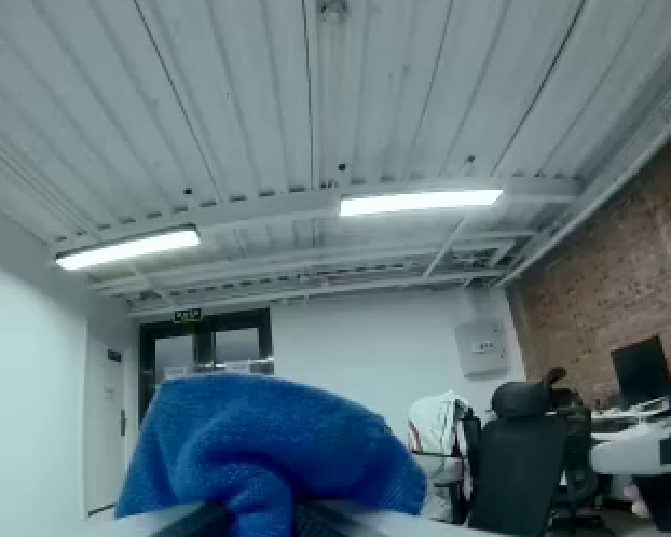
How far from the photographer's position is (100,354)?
9.239ft

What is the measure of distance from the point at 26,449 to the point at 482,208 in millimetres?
4522

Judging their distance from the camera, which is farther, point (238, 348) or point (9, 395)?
point (238, 348)

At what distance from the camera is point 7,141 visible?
1403 mm

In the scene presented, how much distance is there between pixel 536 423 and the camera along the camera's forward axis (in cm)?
93.9

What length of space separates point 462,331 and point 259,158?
3.165 m

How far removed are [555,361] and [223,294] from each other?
3.884 m

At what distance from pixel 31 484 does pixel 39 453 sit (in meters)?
0.261

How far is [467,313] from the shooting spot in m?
4.233

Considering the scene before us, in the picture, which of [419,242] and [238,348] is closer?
[419,242]

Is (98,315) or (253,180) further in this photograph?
(98,315)

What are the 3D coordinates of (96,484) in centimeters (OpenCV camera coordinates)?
(-228.8, 207.5, 215.8)

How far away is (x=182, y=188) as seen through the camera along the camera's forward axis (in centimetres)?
231.5

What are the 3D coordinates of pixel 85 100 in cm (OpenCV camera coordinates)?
(-130.6, -103.0, 145.0)

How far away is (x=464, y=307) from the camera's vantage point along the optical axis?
4.272 m

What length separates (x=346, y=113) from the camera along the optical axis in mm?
2084

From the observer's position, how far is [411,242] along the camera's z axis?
3.362m
